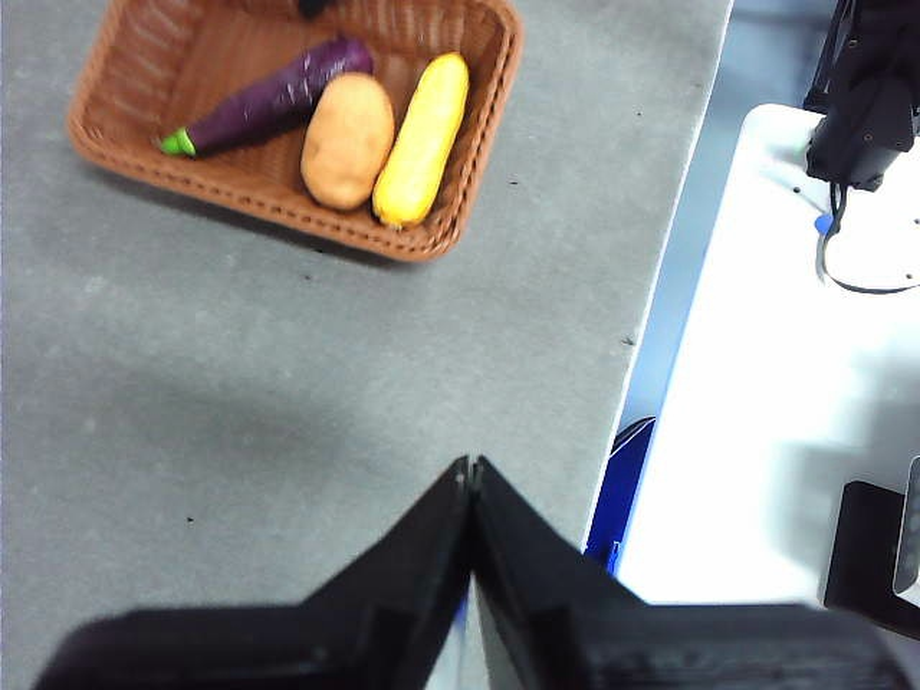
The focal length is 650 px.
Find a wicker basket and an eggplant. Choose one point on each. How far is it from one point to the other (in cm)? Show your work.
Wicker basket: pixel (167, 58), depth ≈ 53.5 cm
Eggplant: pixel (285, 97), depth ≈ 50.1 cm
Gap in the image plane ≈ 11.4 cm
Depth gap = 53.5 - 50.1 = 3.4 cm
Straight-line distance = sqrt(gap in the image plane^2 + depth gap^2) = sqrt(11.4^2 + 3.4^2) = 11.9 cm
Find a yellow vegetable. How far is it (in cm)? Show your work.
Location: (410, 178)
Edge pixels: (400, 130), (450, 150)
Apparent size = sqrt((450 - 400)^2 + (150 - 130)^2) = 54 px
True size ≈ 3.9 cm
Depth = focal length * true size / apparent size = 650 * 3.9 / 54 = 46.9 cm
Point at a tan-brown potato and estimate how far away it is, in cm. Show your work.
Location: (352, 128)
Edge pixels: (321, 204), (374, 79)
Apparent size = sqrt((374 - 321)^2 + (204 - 79)^2) = 136 px
True size ≈ 10.5 cm
Depth = focal length * true size / apparent size = 650 * 10.5 / 136 = 50.2 cm
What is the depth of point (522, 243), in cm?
51.2
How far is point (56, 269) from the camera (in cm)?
51.9
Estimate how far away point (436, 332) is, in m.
0.488
